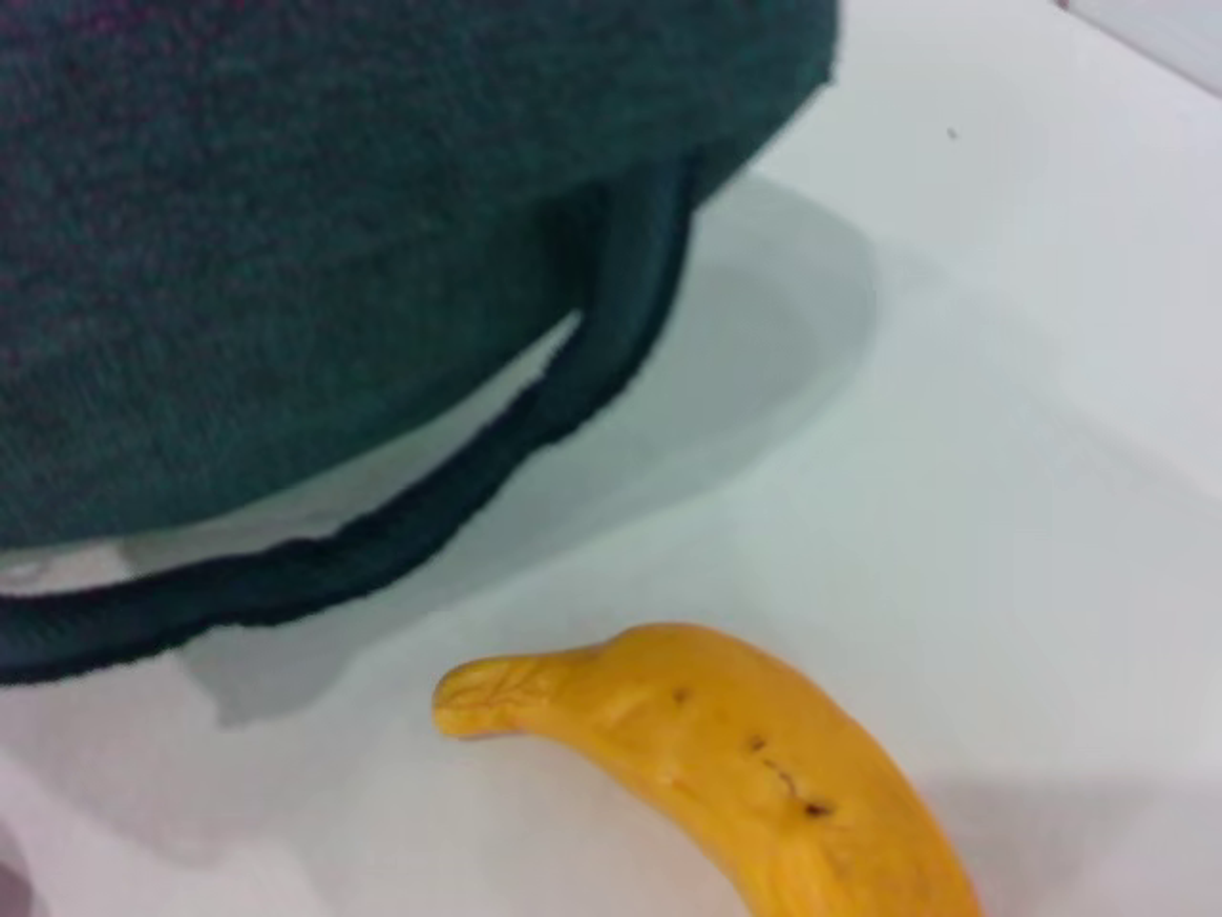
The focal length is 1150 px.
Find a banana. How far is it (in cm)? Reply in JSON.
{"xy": [718, 734], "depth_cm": 19.6}
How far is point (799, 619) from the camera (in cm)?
24.5
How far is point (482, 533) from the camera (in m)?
0.256
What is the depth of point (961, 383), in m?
0.283
